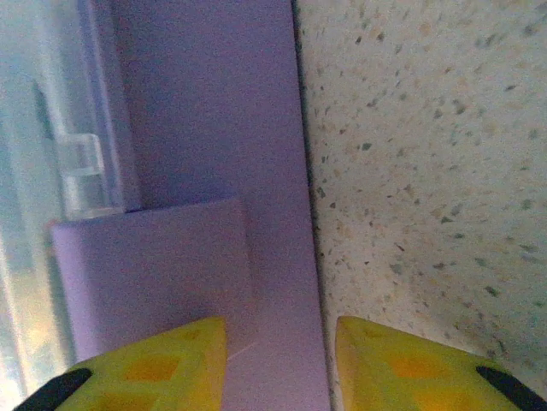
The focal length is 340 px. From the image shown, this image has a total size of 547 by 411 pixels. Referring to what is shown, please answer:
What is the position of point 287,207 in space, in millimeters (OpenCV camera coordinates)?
(5, 0, 124)

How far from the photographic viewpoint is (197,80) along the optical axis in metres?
0.10

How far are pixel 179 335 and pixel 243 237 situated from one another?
1.48 inches

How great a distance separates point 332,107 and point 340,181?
0.083 ft

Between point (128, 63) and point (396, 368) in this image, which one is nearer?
point (396, 368)

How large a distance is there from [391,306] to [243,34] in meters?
0.10

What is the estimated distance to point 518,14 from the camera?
2.60 inches

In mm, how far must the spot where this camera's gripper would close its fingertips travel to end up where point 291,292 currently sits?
34

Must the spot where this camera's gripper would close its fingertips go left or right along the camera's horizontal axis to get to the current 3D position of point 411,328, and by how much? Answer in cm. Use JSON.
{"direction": "right", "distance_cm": 4.0}

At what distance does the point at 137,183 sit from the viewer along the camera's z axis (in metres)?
0.09

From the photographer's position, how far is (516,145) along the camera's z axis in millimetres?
70

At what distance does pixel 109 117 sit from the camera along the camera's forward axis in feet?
0.29

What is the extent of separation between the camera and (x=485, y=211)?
7.7 centimetres

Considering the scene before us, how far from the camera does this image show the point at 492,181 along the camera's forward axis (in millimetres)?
75

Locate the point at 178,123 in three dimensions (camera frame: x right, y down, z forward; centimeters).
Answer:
(-2.9, -2.5, 9.9)

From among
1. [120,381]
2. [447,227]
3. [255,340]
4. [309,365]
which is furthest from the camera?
[309,365]

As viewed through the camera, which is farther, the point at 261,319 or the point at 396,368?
the point at 261,319

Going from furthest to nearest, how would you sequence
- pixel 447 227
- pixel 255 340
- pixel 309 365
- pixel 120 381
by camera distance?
pixel 309 365, pixel 255 340, pixel 447 227, pixel 120 381

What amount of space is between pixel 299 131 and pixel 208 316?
0.235ft

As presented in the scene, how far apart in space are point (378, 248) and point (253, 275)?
0.04 m

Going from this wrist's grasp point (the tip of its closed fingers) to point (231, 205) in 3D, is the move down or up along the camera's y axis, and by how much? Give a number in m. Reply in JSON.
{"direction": "up", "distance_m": 0.036}

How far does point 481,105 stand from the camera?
0.243ft

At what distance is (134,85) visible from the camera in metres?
0.09

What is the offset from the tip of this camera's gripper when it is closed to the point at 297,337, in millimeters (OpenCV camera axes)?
(8, 15, 36)

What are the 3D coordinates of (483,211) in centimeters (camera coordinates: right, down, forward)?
(4.9, 0.1, 7.7)

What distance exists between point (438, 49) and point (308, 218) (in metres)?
0.07
